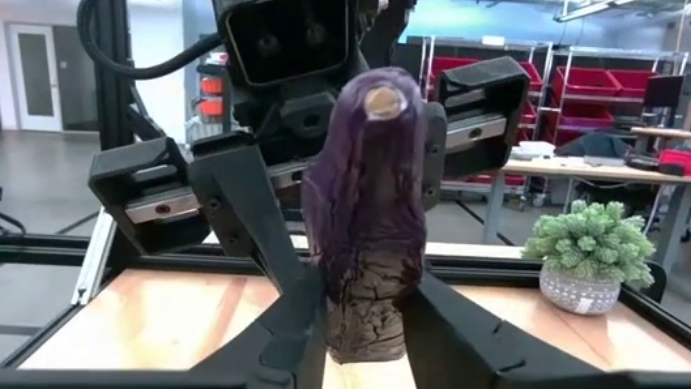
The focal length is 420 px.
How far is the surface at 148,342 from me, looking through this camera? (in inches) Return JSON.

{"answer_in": 16.8}

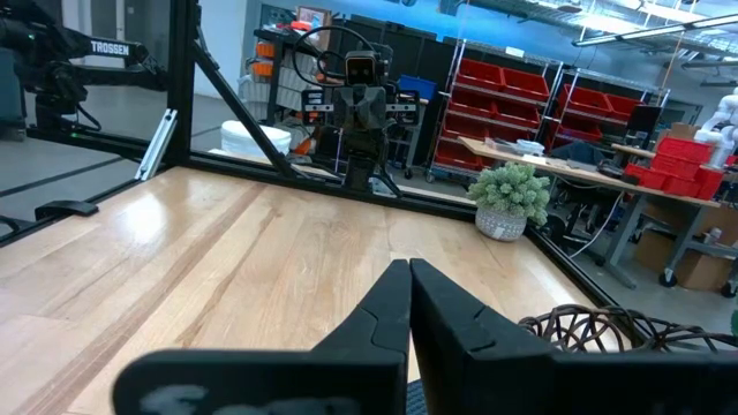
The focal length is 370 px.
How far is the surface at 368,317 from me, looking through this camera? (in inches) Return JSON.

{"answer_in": 2.7}

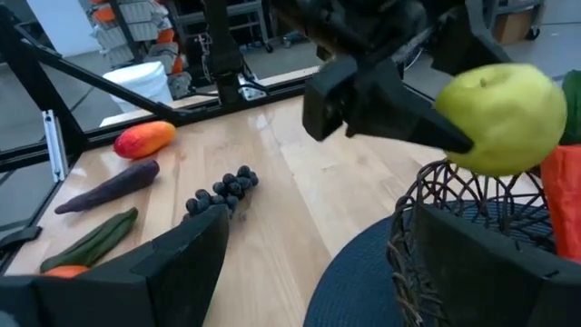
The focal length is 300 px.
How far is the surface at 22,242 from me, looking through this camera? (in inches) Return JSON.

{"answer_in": 17.0}

